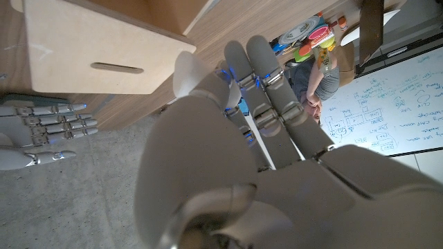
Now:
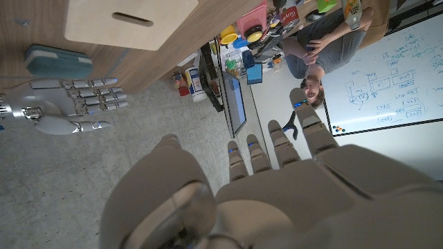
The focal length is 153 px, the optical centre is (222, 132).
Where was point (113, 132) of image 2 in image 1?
[91, 172]
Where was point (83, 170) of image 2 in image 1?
[48, 219]
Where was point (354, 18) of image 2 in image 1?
[326, 68]
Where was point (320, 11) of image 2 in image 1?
[297, 60]
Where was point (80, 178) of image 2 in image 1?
[42, 229]
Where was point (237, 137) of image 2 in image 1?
hidden
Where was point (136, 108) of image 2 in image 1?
[120, 145]
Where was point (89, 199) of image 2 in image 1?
out of view
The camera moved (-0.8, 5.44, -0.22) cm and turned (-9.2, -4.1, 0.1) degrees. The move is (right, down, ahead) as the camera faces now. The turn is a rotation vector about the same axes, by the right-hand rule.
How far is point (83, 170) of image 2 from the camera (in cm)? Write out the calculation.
In image 1: (48, 219)
Lens distortion: small, but non-square pixels can throw off triangulation
Depth ≈ 70.2 cm
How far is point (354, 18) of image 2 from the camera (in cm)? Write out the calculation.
In image 1: (326, 68)
Lens distortion: small, but non-square pixels can throw off triangulation
Depth ≈ 74.0 cm
